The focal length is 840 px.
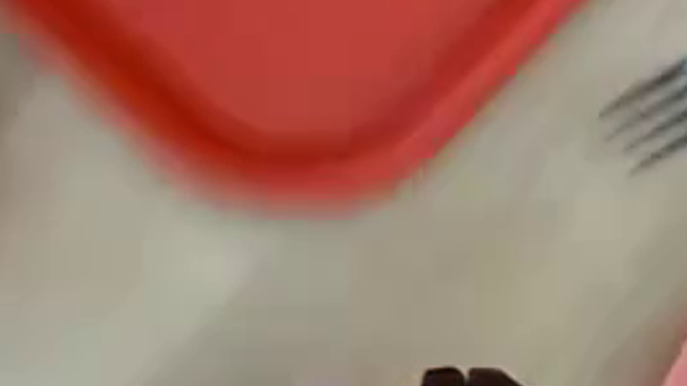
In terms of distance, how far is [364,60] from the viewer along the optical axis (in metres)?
0.287

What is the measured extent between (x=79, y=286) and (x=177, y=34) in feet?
0.300

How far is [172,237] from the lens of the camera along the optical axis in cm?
28.5

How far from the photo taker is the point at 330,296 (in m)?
0.281

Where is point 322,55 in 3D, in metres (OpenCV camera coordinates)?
(-0.007, -0.046, 0.287)

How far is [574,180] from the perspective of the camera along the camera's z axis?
11.10 inches

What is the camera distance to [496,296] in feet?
0.917

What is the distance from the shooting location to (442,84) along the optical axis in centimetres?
27.5

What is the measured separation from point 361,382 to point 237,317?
1.86 inches

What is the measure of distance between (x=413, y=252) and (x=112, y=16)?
0.129 meters

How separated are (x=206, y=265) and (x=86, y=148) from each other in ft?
0.186

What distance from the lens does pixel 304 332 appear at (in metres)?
0.280

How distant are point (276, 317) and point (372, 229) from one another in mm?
44

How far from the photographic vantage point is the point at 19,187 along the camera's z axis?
288 millimetres

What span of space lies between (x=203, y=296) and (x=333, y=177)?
6.3 cm

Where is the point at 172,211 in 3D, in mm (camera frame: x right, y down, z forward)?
(-58, 6, 286)

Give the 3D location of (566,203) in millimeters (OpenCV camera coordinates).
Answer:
(75, 4, 281)

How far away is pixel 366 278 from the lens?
281mm
